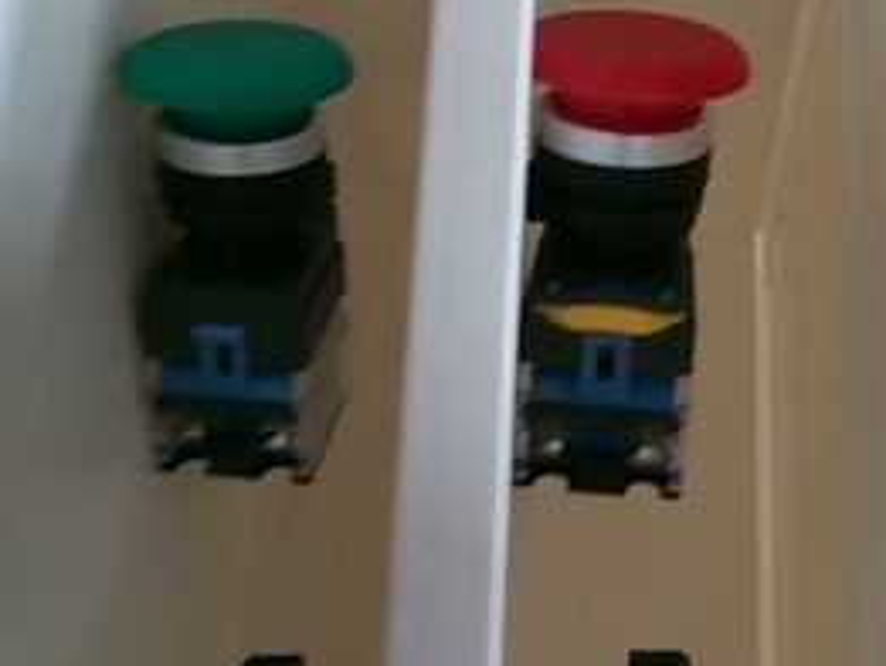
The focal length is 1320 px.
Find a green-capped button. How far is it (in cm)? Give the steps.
Pixel: (229, 79)
Endpoints: (120, 81), (351, 81)
Apparent size = 351 - 120 = 231 px
Actual size ≈ 3.7 cm
Depth = focal length × actual size / apparent size = 1320 × 3.7 / 231 = 21.1 cm
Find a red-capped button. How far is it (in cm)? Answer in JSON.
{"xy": [622, 69], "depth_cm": 19.6}
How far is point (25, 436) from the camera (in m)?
0.185
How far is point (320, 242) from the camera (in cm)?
23.3
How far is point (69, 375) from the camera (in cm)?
20.0
